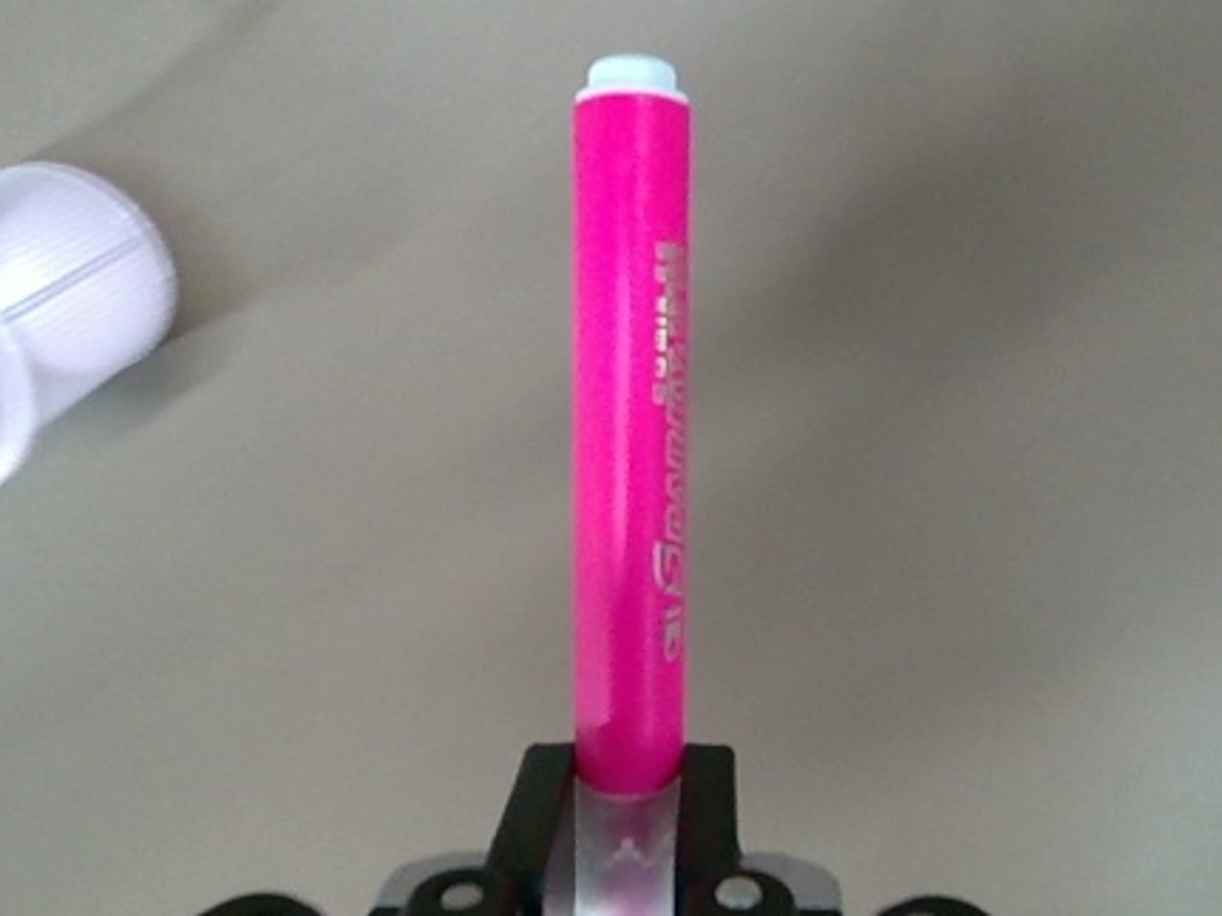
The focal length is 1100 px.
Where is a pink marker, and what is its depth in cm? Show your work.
Pixel: (633, 114)
Edge pixels: (633, 58), (633, 792)
Apparent span = 792 − 58 = 734 px
Real span ≈ 9.6 cm
Distance = focal length × real span ÷ apparent span = 1100 × 9.6 ÷ 734 = 14.4 cm
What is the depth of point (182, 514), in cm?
44.8
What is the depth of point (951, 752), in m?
0.48
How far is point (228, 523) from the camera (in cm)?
44.9
